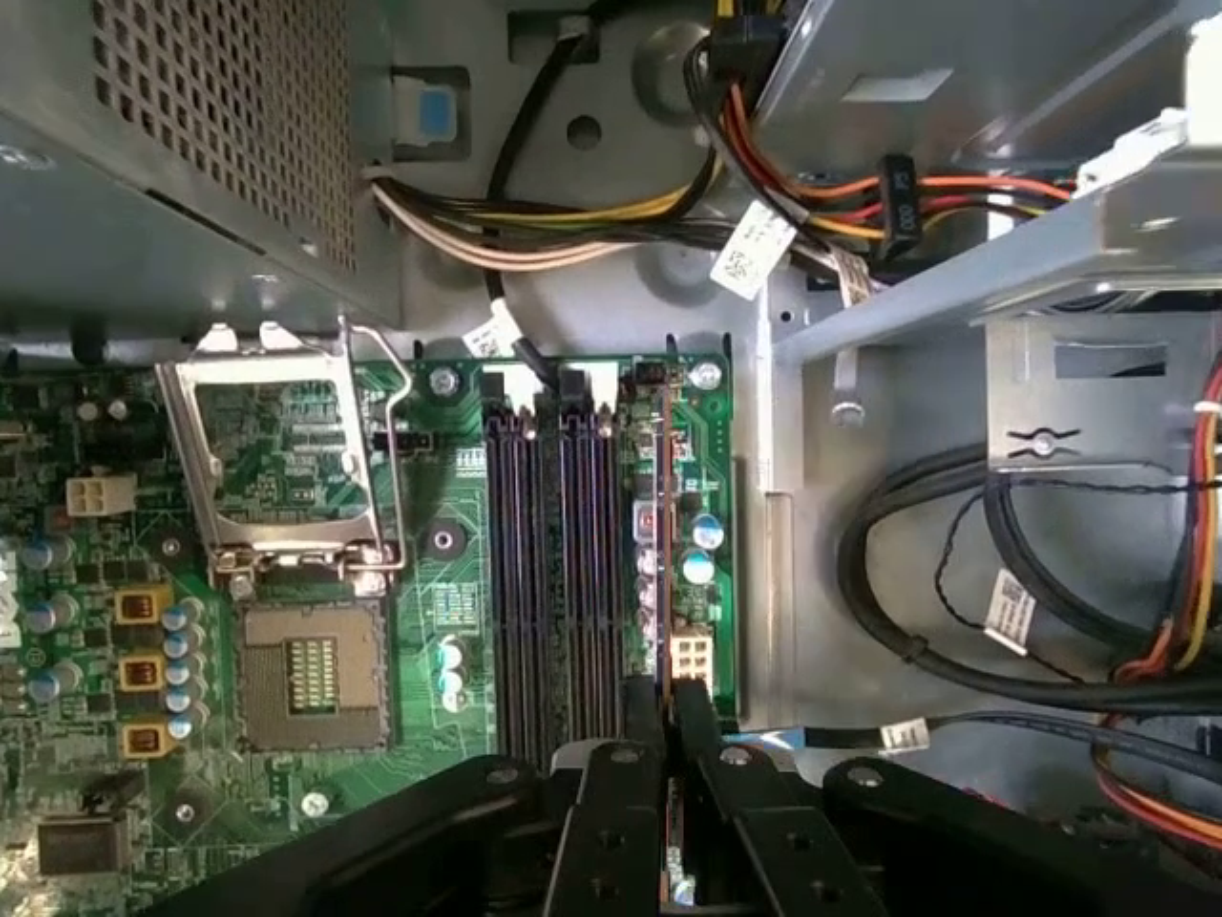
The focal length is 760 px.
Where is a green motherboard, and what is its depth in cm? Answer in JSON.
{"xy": [440, 553], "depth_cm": 20.8}
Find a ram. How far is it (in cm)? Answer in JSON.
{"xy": [661, 545], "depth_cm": 20.3}
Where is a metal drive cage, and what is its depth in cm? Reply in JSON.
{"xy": [955, 287], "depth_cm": 10.5}
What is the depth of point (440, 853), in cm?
9.3
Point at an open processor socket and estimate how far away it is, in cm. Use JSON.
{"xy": [306, 660], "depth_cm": 20.7}
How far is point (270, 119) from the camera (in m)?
0.13
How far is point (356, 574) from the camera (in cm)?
20.5
